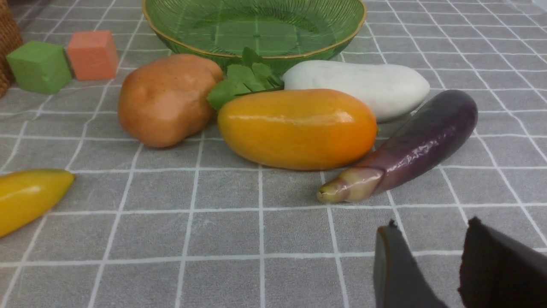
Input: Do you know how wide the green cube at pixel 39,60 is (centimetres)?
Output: 5.0 cm
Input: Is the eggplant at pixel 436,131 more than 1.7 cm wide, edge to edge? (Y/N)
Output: Y
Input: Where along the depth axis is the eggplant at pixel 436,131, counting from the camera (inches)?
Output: 11.5 in
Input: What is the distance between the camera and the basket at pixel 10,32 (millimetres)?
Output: 379 mm
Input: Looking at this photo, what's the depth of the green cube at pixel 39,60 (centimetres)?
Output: 34.6 cm
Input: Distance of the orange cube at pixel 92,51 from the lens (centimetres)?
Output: 36.7 cm
